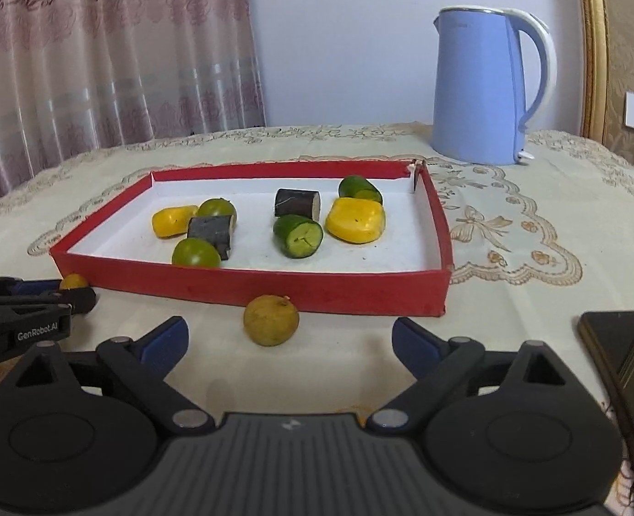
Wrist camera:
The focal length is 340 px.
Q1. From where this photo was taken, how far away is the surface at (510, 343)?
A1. Close to 17.5 centimetres.

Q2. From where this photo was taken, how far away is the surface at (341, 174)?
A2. Close to 35.4 centimetres.

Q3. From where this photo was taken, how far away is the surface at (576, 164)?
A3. Close to 44.1 centimetres.

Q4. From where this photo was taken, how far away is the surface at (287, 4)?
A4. Close to 107.7 centimetres.

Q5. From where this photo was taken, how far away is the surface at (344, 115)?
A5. Close to 124.8 centimetres.

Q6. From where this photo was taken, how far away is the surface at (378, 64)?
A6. Close to 108.0 centimetres.

